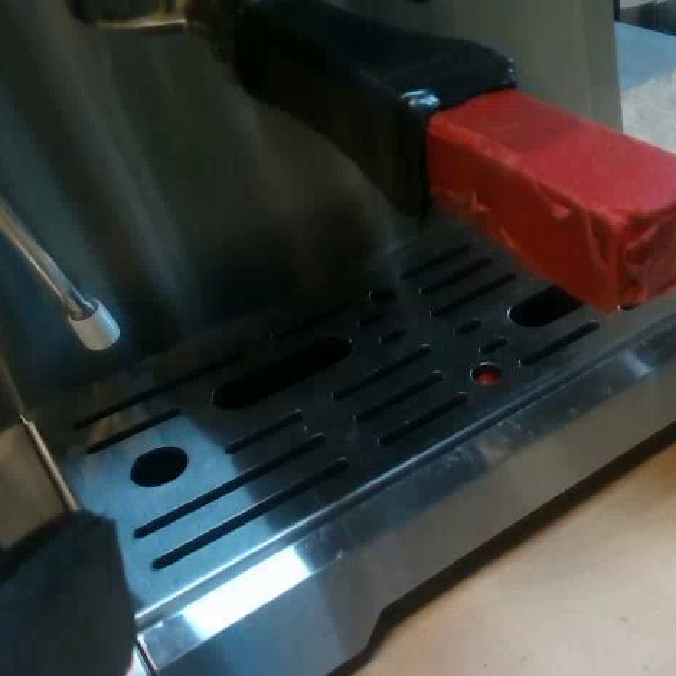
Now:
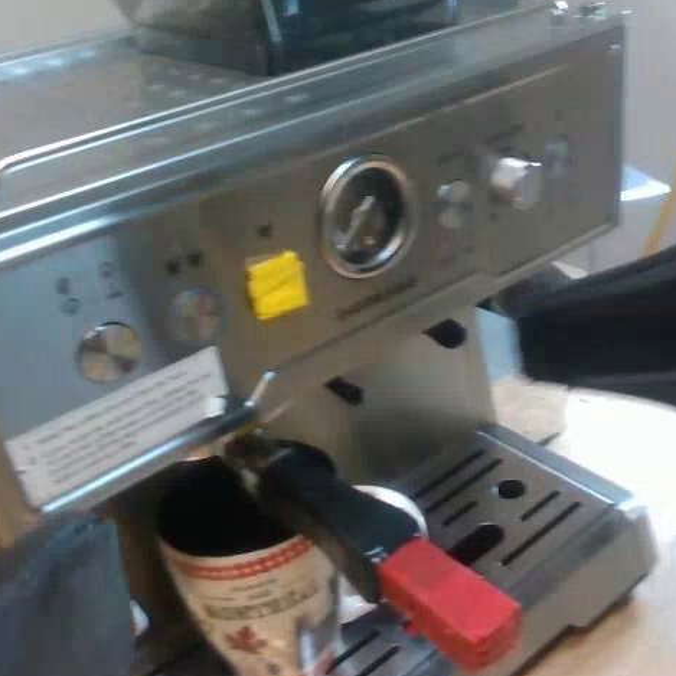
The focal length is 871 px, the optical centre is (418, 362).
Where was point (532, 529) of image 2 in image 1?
hidden
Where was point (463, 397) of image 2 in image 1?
[580, 102]
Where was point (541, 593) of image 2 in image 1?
out of view
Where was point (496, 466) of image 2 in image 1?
hidden
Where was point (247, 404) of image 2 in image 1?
out of view
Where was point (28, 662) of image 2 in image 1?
on the gripper
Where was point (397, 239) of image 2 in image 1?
out of view
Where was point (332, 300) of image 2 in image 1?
out of view
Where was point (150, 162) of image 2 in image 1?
out of view
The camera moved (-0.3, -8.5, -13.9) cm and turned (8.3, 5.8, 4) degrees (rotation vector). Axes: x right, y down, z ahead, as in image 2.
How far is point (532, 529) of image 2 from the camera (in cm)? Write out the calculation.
Same point in image 1: hidden, so can't triangulate
Estimated depth ≈ 48.5 cm
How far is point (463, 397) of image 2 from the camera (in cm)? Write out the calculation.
Same point in image 1: (580, 102)
Lens distortion: small
Corrected for the turn = (580, 102) rotated by (-8.3, -5.8, -4) degrees = (473, 230)
Parallax in y = 230 - 397 = -167 px
Pixels from centre = 230 - 362 = -132 px
Depth = (focal length * move down - pixels from centre * move ahead) / parallax = (871 * (-8.5) - (-132) * (-13.9)) / (-167) = (-7403.5 - 1834.8) / (-167) = -9238.3 / (-167) = 55.3 cm
